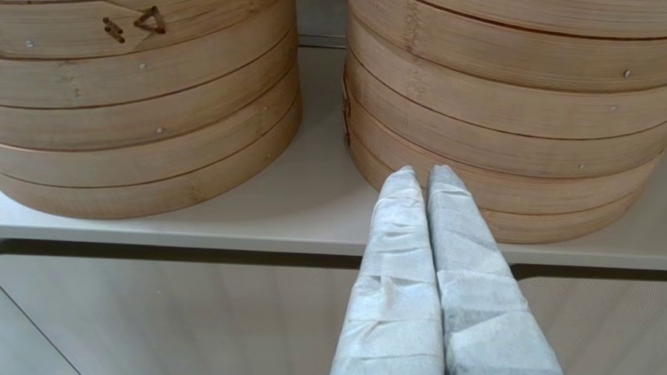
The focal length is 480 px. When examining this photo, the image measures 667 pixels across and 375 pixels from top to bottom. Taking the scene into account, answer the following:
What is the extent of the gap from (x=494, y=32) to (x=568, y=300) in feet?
0.556

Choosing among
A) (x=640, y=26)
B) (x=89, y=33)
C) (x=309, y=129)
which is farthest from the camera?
(x=309, y=129)

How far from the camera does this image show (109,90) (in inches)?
10.97

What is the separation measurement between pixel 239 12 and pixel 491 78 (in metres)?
0.155

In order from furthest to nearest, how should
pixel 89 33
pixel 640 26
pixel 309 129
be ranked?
1. pixel 309 129
2. pixel 89 33
3. pixel 640 26

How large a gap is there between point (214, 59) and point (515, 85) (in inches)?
6.92

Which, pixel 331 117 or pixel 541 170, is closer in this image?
pixel 541 170

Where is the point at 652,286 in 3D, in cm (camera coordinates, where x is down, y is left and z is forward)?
(5.7, -18.4, 25.7)

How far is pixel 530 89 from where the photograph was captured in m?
0.209

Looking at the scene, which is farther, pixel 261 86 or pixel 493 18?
pixel 261 86

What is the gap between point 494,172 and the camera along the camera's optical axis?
0.239 metres

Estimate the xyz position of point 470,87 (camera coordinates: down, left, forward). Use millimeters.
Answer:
(-47, -65, 221)

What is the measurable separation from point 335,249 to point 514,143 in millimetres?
124

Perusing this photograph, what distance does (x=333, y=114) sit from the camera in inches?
15.43

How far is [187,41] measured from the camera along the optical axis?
0.278 meters

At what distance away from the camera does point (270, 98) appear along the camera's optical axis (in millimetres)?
342

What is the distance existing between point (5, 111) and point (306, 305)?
20.8cm

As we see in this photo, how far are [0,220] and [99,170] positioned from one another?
0.078 m

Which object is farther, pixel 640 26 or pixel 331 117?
pixel 331 117

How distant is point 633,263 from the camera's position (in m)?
0.254

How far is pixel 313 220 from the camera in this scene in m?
0.311

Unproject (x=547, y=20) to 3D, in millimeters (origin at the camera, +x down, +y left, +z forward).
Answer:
(-69, -88, 191)

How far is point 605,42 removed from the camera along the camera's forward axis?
0.190 m
